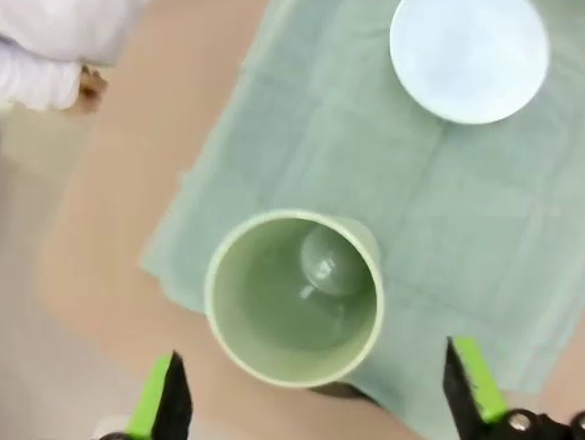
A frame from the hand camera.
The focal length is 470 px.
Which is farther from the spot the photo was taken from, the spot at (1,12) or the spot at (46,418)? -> spot at (46,418)
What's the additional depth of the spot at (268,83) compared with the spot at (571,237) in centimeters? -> 5.1
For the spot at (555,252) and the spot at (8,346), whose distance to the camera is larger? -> spot at (8,346)
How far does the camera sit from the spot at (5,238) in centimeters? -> 144.6
